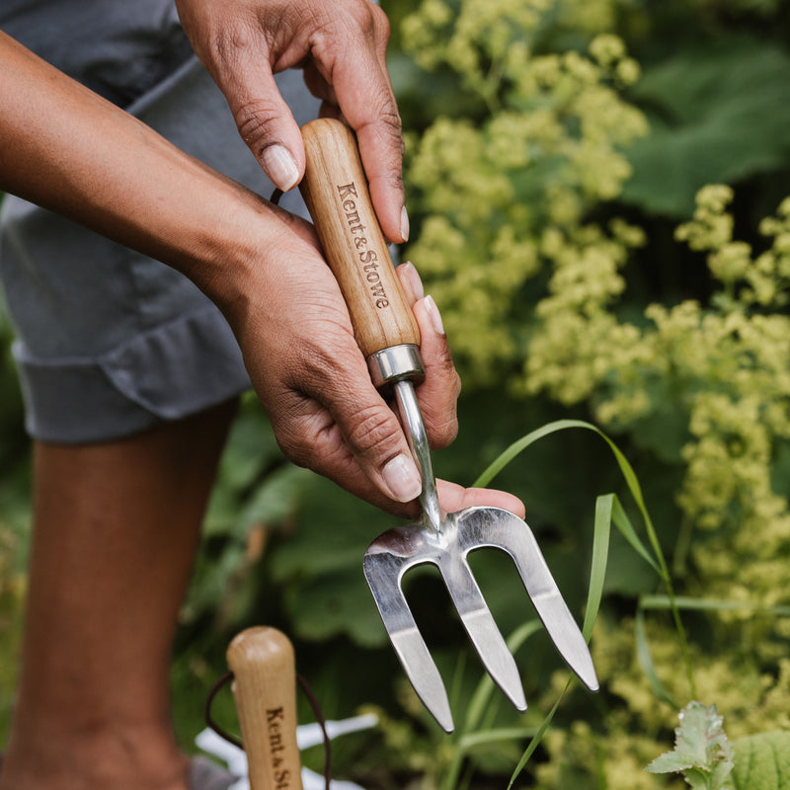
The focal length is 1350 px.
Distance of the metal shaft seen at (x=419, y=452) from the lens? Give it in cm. 60.3 centimetres
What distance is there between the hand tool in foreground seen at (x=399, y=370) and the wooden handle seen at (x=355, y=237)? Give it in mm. 67 millimetres
